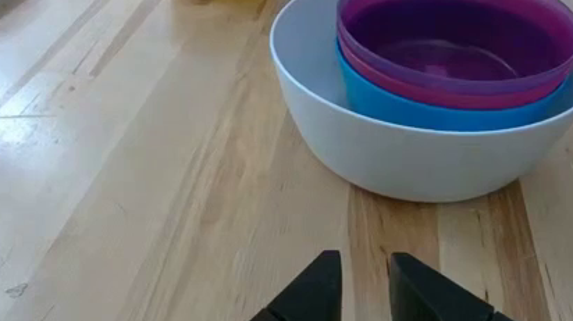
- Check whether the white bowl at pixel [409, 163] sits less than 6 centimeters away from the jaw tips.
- no
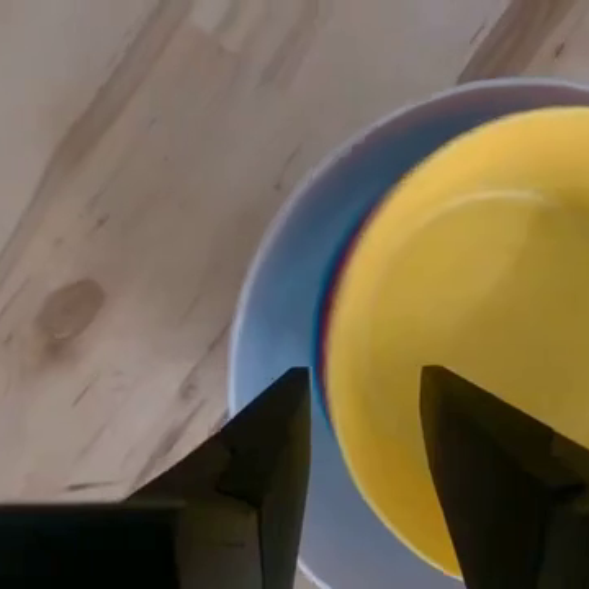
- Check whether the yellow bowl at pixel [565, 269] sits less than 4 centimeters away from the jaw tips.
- no
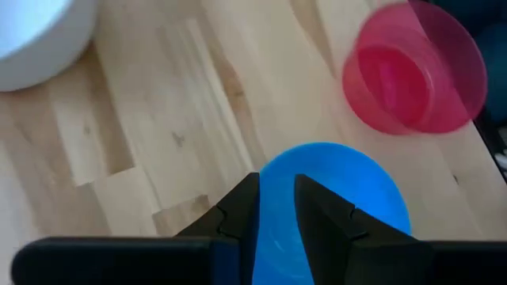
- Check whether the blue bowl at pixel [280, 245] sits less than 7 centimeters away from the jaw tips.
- no
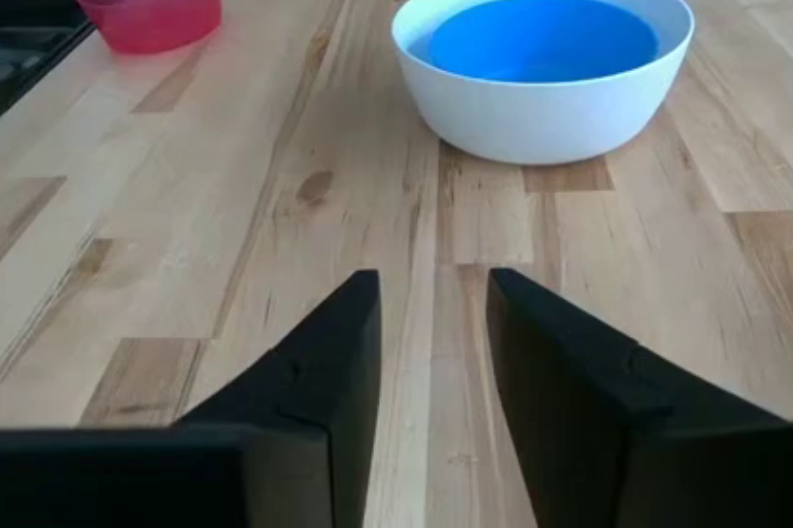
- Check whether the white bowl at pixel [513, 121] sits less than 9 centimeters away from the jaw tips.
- no
